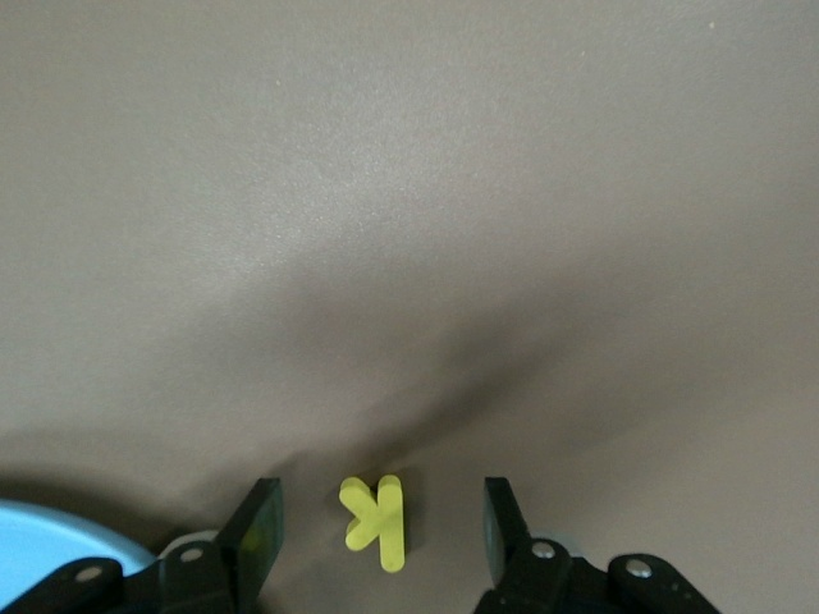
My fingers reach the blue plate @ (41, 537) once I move 11.2 cm to the left, 1.2 cm down and 0.3 cm back.
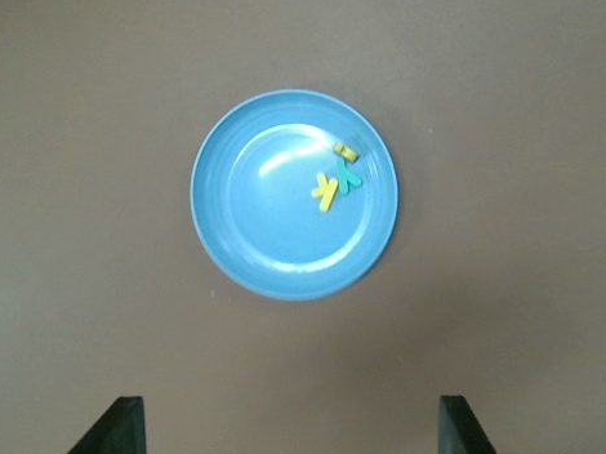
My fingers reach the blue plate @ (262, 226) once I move 5.3 cm to the left, 2.5 cm up and 33.6 cm forward.
